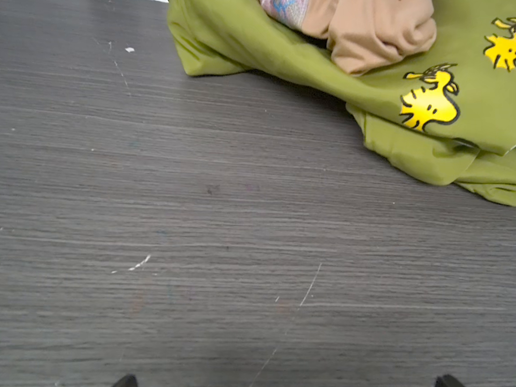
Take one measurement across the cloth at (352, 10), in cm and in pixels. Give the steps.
True size ≈ 11.3 cm
Edges: (264, 10), (433, 10)
Size in pixels = 433 − 264 = 169 px
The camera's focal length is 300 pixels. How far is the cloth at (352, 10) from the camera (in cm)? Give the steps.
Distance from the camera = focal length × true size / size in pixels = 300 × 11.3 / 169 = 20.1 cm
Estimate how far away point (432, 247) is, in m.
0.20
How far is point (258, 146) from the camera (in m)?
0.23
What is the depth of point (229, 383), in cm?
13.4
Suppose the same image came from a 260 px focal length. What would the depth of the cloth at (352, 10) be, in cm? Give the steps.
Distance from the camera = focal length × true size / size in pixels = 260 × 11.3 / 169 = 17.4 cm
